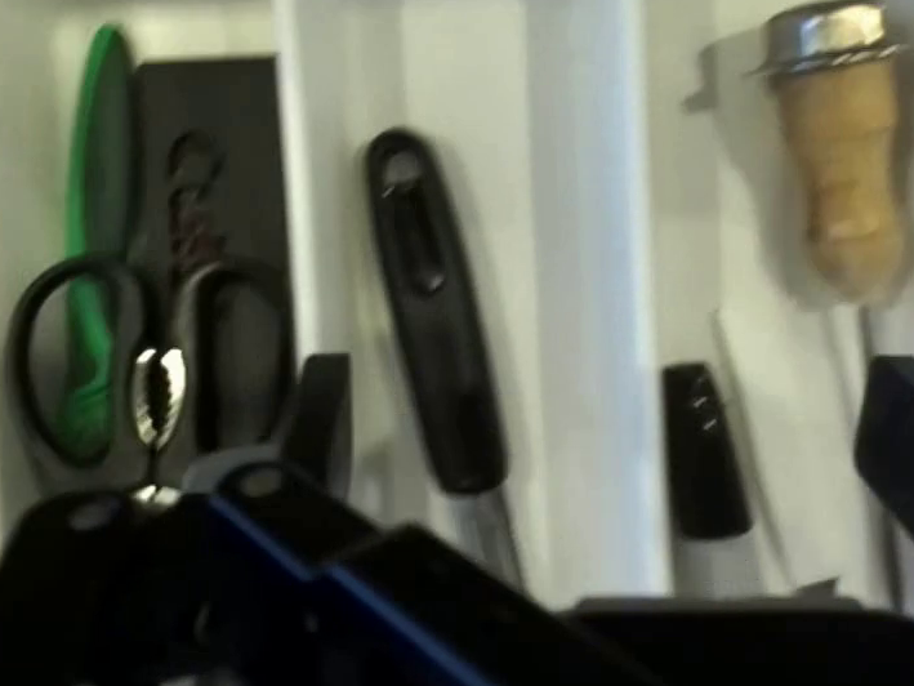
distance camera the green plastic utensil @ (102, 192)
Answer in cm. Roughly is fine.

28 centimeters

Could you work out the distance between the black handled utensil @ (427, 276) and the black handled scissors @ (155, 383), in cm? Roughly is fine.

8 centimeters

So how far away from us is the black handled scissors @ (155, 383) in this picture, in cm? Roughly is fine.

26 centimeters

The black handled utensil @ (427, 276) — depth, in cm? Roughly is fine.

27 centimeters

